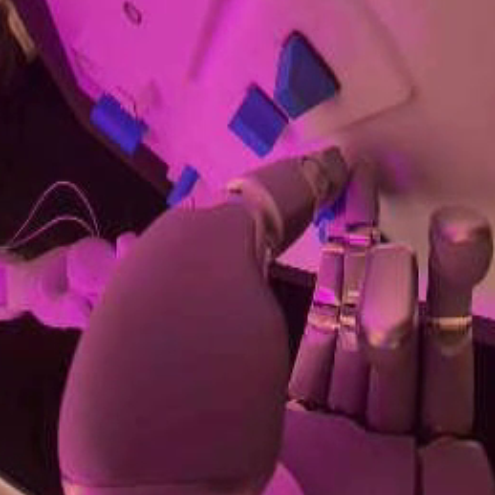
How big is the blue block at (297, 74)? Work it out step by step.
True size ≈ 2.0 cm
Endpoints: (281, 50), (317, 104)
Size in pixels = √((317 − 281)² + (104 − 50)²) = 65 px
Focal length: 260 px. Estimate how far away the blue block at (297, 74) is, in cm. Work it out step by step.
Distance = focal length × true size ÷ size in pixels = 260 × 2.0 ÷ 65 = 8.0 cm
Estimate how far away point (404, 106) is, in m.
0.084
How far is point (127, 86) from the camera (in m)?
0.156
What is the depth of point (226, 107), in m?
0.142
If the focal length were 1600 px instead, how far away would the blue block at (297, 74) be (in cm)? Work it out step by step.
Distance = focal length × true size ÷ size in pixels = 1600 × 2.0 ÷ 65 = 49.2 cm
